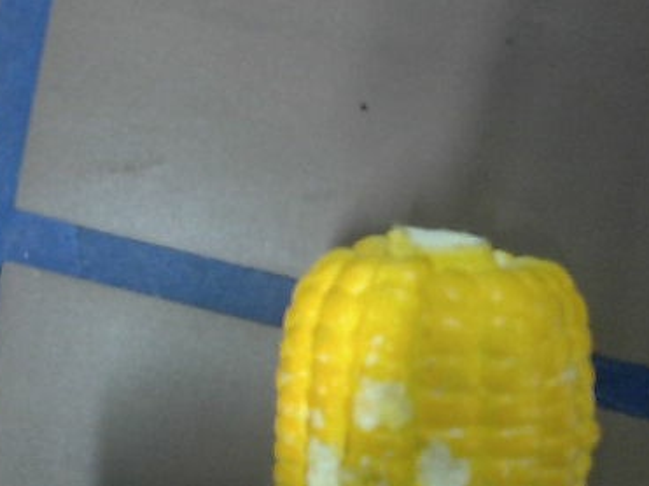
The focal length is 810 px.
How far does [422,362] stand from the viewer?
11.5 cm

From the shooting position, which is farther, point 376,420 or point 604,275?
point 604,275

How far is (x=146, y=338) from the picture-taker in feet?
0.515

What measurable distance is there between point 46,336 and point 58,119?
0.042m

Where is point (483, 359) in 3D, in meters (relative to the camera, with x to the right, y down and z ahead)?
(0.023, 0.017, 0.116)

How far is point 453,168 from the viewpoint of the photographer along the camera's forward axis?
15.4 cm

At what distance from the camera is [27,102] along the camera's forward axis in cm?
15.4

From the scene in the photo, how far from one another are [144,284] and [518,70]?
0.082m

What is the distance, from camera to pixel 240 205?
155 millimetres

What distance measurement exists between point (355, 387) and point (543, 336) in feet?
0.093

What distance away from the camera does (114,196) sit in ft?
0.509

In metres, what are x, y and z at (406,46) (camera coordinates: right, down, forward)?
(0.015, -0.037, 0.153)

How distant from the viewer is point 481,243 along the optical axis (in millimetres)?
126

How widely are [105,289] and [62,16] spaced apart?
0.052 metres

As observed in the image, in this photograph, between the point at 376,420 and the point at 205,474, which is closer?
the point at 376,420

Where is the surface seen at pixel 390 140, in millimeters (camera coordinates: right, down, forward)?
(13, -19, 154)

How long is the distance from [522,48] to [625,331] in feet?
0.189

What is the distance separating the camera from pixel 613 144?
0.154m

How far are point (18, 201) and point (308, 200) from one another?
56 mm

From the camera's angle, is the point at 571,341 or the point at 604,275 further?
the point at 604,275

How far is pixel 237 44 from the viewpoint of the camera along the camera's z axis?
0.153 m
